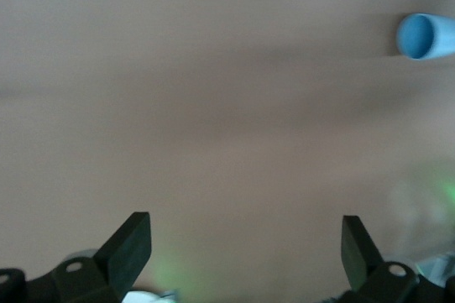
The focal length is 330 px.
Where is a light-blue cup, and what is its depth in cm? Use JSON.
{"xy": [426, 35], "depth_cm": 56.5}
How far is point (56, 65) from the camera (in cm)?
41.4
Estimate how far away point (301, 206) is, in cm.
69.2
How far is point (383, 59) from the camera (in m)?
0.60
